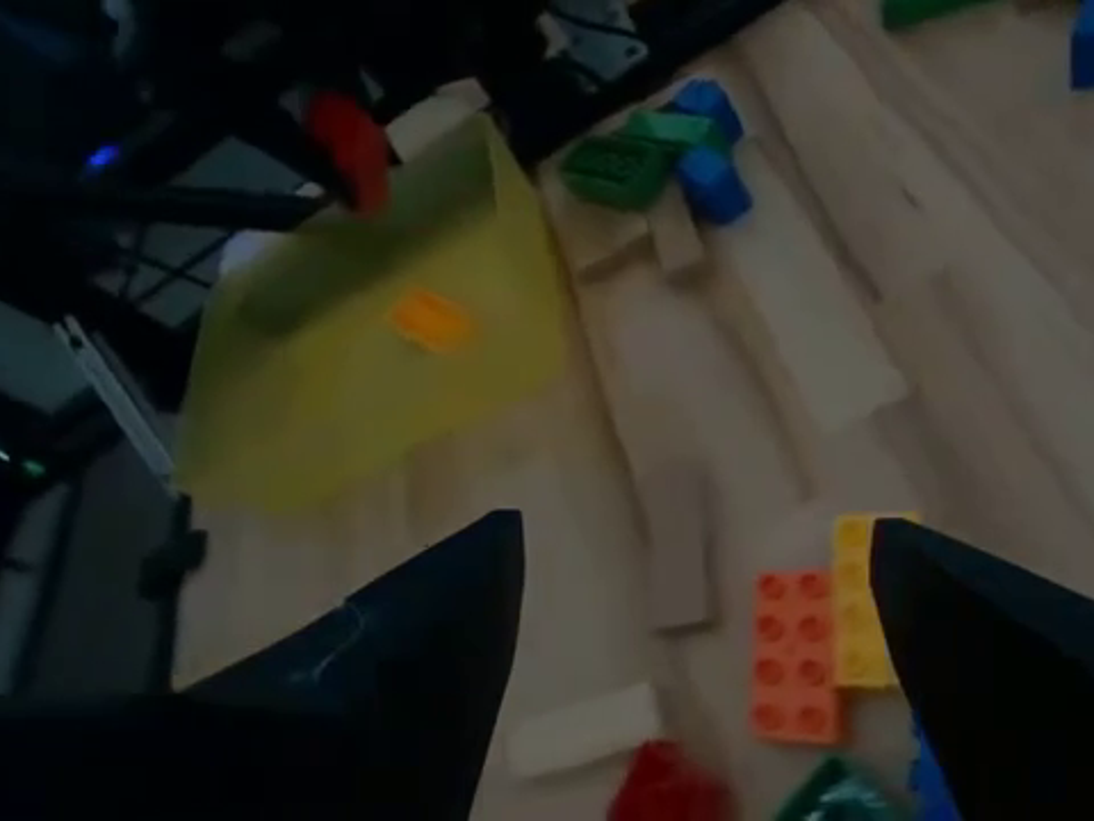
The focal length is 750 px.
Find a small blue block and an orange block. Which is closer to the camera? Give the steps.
Small blue block: pixel (716, 194), depth ≈ 40.4 cm
Orange block: pixel (794, 687), depth ≈ 27.1 cm
Compare the depths: 27.1 < 40.4
Answer: orange block
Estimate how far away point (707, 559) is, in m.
0.332
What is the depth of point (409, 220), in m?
0.527
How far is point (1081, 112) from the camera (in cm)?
34.8
